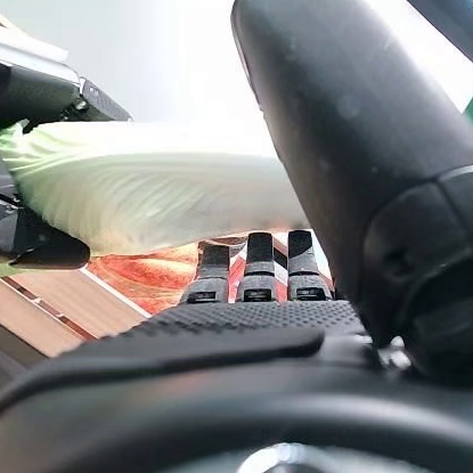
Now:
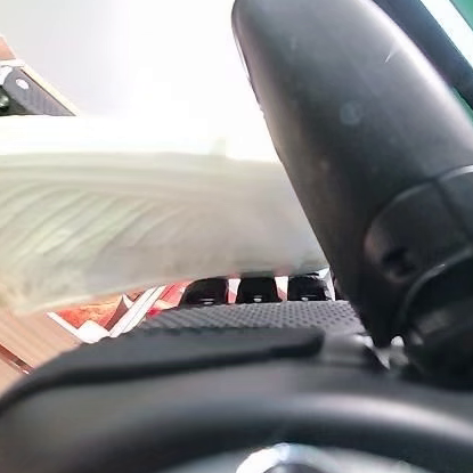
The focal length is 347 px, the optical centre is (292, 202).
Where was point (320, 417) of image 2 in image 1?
on the gripper
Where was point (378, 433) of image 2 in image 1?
on the gripper
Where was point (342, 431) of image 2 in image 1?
on the gripper
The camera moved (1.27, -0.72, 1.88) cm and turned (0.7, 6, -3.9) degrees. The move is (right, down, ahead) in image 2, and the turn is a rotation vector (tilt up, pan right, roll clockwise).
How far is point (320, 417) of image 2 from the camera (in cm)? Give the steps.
Same point in image 1: it moves with the camera, so can't triangulate
Depth by eye ≈ 5.0 cm
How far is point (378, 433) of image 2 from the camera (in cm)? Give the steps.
Same point in image 1: it moves with the camera, so can't triangulate
Depth by eye ≈ 4.8 cm
